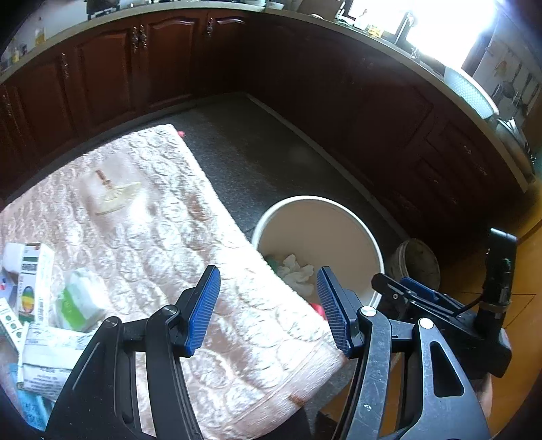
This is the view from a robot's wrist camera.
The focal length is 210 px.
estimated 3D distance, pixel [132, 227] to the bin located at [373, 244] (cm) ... 42.7
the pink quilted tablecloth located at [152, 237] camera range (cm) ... 21.4
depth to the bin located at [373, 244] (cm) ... 39.9
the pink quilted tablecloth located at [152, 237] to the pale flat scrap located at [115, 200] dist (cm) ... 8.7
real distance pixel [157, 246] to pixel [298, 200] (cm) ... 27.2
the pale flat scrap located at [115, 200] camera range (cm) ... 22.6
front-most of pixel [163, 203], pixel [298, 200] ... pixel [163, 203]
